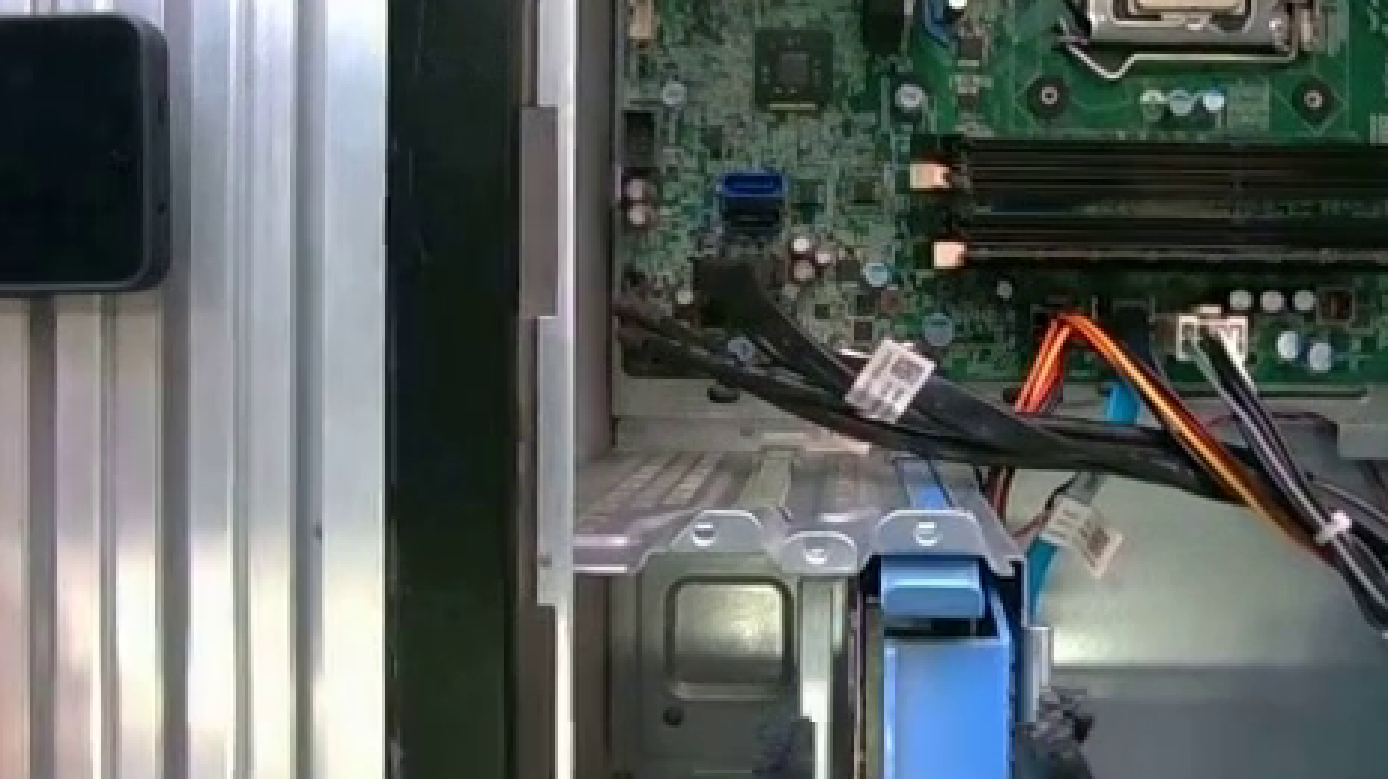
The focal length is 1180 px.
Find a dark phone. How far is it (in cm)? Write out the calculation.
Position in the image: (28, 120)
Endpoints: (31, 19), (31, 293)
Size in pixels = 293 - 19 = 274 px
Real size ≈ 7.8 cm
Distance from the camera = focal length · real size / size in pixels = 1180 · 7.8 / 274 = 33.6 cm
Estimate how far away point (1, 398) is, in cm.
34.6
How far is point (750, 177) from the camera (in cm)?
32.1
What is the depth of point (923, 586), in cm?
18.7
